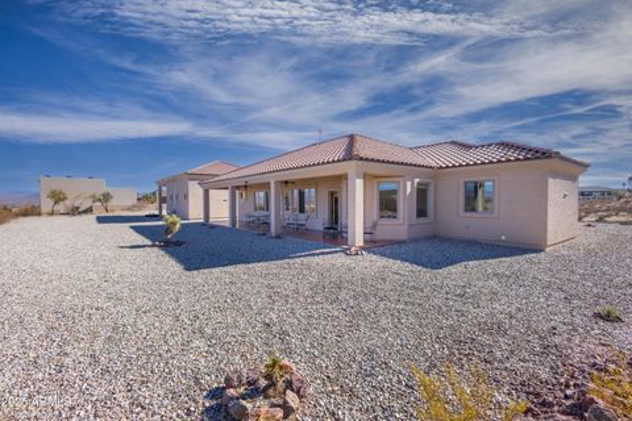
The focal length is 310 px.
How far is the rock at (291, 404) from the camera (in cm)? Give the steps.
Opposite edges: (290, 389), (290, 418)
True span ≈ 28.0 cm
Span in pixels = 418 - 389 = 29 px
Distance = focal length * true span / span in pixels = 310 * 28.0 / 29 = 299.3 cm
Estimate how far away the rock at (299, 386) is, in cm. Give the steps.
Opposite edges: (299, 374), (299, 399)
True span ≈ 26.1 cm
Span in pixels = 399 - 374 = 25 px
Distance = focal length * true span / span in pixels = 310 * 26.1 / 25 = 323.6 cm
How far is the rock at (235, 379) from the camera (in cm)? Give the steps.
Opposite edges: (223, 379), (245, 379)
True span ≈ 23.8 cm
Span in pixels = 245 - 223 = 22 px
Distance = focal length * true span / span in pixels = 310 * 23.8 / 22 = 335.4 cm
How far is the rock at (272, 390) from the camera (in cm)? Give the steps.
Opposite edges: (262, 389), (283, 389)
True span ≈ 21.9 cm
Span in pixels = 283 - 262 = 21 px
Distance = focal length * true span / span in pixels = 310 * 21.9 / 21 = 323.3 cm
